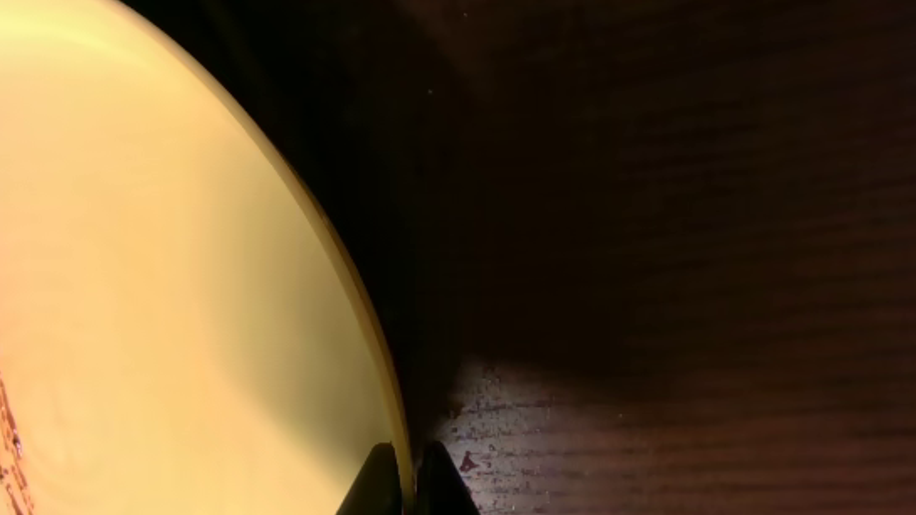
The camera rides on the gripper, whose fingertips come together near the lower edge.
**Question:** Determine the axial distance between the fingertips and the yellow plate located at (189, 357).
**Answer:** 22mm

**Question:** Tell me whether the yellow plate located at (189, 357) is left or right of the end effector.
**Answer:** left

